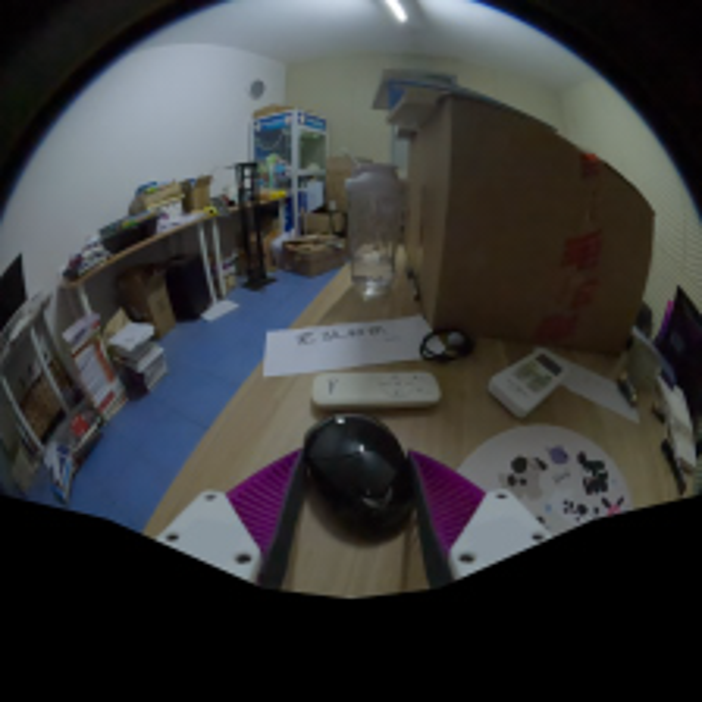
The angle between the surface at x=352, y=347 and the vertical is 90°.
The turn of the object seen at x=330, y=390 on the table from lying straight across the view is 1°.
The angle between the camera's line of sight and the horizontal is 36°.
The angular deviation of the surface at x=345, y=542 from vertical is 90°.
